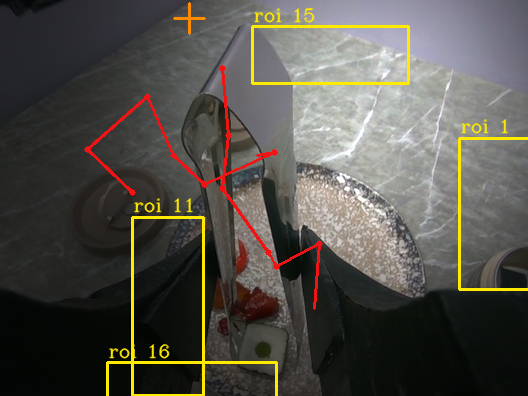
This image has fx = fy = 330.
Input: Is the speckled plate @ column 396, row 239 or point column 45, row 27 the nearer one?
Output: The speckled plate @ column 396, row 239
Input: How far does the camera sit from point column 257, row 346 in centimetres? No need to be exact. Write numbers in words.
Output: Thirty centimetres
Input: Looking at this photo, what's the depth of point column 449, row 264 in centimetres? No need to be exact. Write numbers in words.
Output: Thirty-six centimetres
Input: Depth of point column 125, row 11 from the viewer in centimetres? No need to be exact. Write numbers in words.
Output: Sixty-one centimetres
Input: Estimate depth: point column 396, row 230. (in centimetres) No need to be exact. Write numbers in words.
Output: Thirty-seven centimetres
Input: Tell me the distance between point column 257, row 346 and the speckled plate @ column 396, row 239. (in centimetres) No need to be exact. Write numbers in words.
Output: Nineteen centimetres
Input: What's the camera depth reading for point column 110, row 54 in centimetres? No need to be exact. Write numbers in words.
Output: Sixty-two centimetres
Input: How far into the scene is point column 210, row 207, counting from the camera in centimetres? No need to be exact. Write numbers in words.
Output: Eleven centimetres
